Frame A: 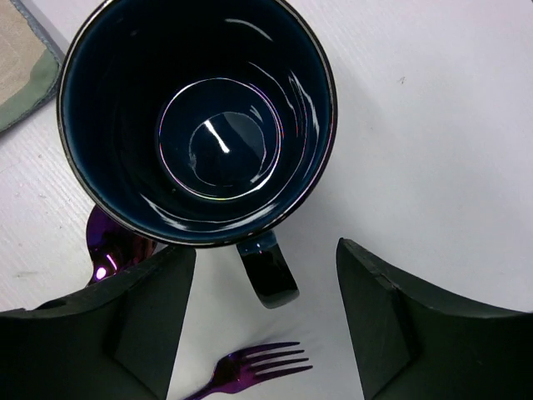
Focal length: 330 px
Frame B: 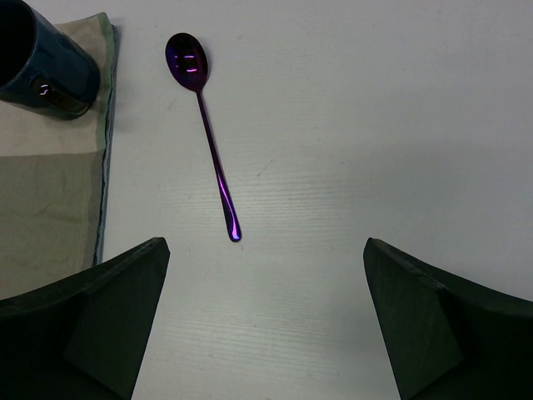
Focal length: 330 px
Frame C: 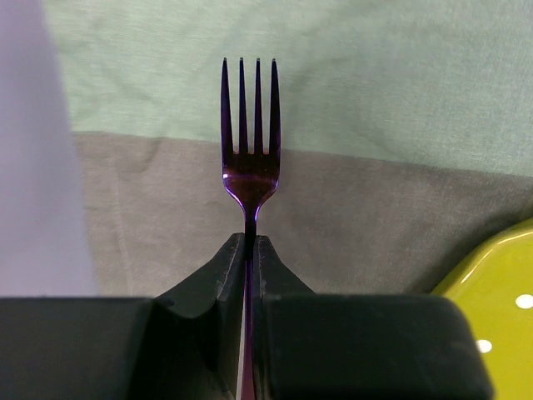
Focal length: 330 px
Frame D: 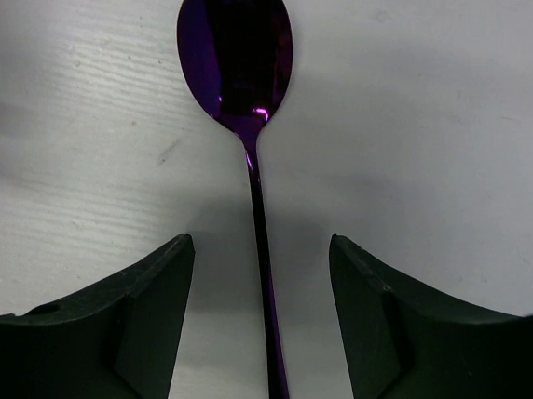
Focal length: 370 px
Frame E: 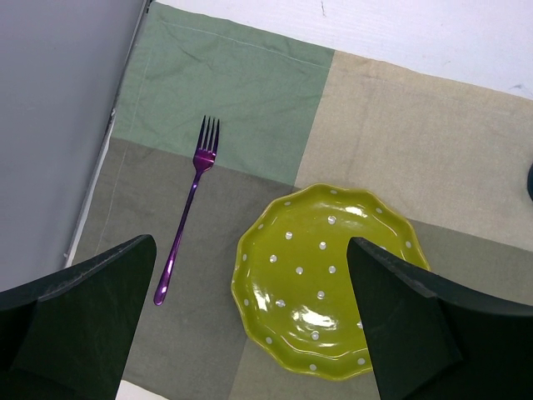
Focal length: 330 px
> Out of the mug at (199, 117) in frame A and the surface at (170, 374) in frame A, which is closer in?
I'd say the surface at (170, 374) in frame A.
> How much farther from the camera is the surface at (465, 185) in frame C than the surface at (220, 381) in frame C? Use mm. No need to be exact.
57 millimetres.
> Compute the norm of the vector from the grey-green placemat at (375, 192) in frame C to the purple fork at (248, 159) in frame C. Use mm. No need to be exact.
It's about 56 millimetres.
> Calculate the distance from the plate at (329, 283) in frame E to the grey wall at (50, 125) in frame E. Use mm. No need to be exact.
Just about 336 millimetres.
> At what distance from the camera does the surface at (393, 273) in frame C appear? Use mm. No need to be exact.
Roughly 150 millimetres.
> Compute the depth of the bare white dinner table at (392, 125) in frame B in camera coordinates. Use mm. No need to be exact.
The depth is 281 millimetres.
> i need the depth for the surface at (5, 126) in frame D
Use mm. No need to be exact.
Roughly 134 millimetres.
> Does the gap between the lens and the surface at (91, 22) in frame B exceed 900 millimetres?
nope
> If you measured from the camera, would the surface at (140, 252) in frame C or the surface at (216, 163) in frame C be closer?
Going with the surface at (216, 163) in frame C.
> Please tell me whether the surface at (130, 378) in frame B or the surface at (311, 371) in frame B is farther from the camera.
The surface at (311, 371) in frame B, it's more distant.
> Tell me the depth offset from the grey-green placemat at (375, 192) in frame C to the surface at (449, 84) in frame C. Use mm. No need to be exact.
About -20 millimetres.
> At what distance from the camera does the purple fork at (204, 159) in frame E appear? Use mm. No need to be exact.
The camera is 357 millimetres from the purple fork at (204, 159) in frame E.
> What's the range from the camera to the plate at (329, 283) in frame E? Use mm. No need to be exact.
Maybe 334 millimetres.
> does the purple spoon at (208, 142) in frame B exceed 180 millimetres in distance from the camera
yep
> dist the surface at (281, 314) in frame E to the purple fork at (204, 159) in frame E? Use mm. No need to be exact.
My estimate is 185 millimetres.
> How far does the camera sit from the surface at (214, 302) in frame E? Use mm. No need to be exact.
It's about 347 millimetres away.
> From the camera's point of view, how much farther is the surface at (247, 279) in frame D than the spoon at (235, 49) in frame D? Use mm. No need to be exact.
32 millimetres farther.
